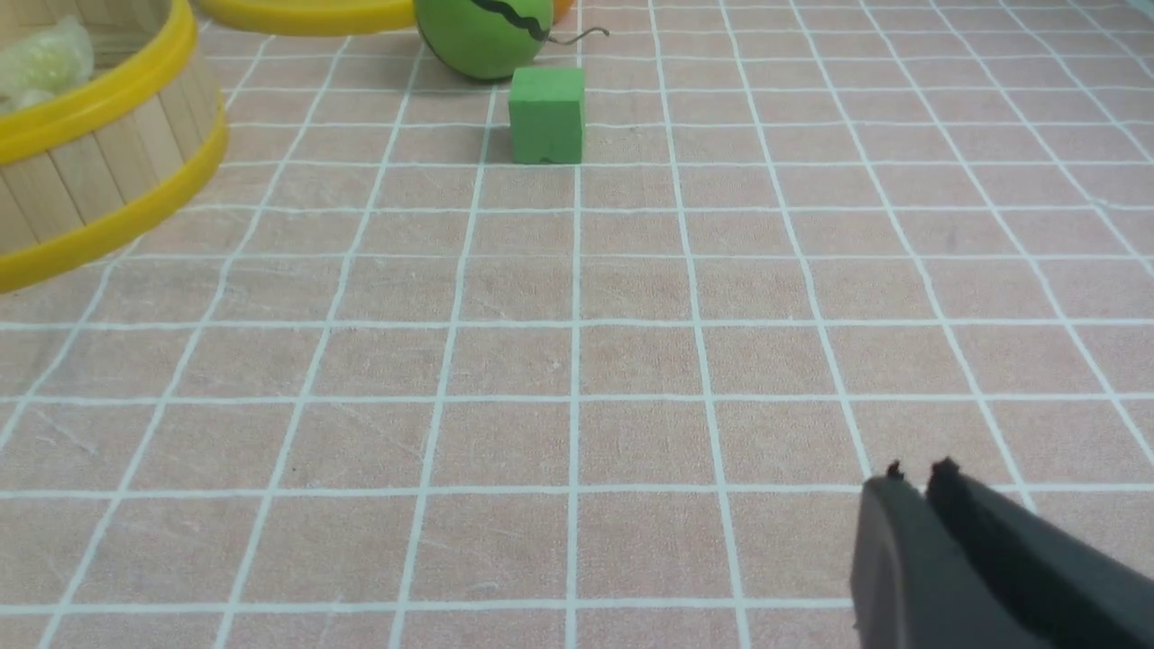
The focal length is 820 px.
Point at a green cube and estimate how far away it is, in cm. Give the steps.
Location: (545, 114)
Endpoints: (546, 67), (546, 163)
Size in the image = 163 - 67 = 96 px
True size: about 4.6 cm
Depth = focal length * true size / size in the image = 820 * 4.6 / 96 = 39.3 cm
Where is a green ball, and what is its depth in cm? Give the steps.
Location: (481, 35)
Endpoints: (425, 41), (545, 41)
Size in the image = 545 - 425 = 120 px
True size: about 6.5 cm
Depth = focal length * true size / size in the image = 820 * 6.5 / 120 = 44.4 cm
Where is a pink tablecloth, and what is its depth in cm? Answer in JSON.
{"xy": [631, 360], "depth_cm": 30.5}
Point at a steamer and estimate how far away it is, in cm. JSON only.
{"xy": [99, 170], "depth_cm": 33.5}
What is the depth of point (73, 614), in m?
0.231
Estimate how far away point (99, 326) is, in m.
0.317
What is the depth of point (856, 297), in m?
0.331
